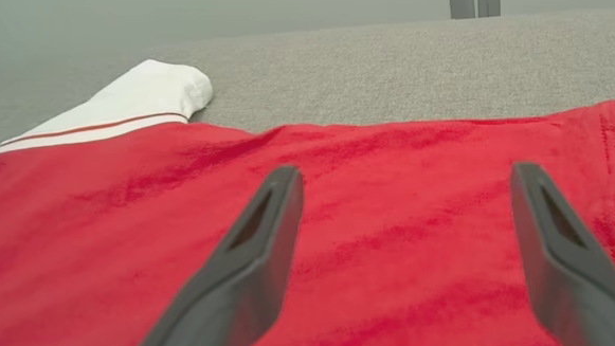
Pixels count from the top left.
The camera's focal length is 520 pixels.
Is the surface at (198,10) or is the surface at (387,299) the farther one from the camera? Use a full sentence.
Looking at the surface at (198,10) and the surface at (387,299), the one further back is the surface at (198,10).

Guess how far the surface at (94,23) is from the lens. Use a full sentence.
In camera coordinates, the surface at (94,23) has a depth of 95.3 cm.

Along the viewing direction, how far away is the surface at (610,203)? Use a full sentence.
The surface at (610,203) has a depth from the camera of 21.1 cm.

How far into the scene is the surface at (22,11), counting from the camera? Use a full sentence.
As far as I can tell, the surface at (22,11) is 98.0 cm from the camera.

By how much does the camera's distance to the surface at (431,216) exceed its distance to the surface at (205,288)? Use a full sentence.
The additional distance from the camera to the surface at (431,216), beyond the surface at (205,288), is 16.9 cm.

